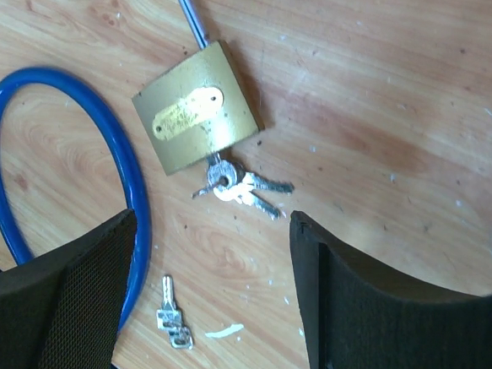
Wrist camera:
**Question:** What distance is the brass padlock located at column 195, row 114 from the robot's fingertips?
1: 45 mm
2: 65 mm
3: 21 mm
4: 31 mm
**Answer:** 2

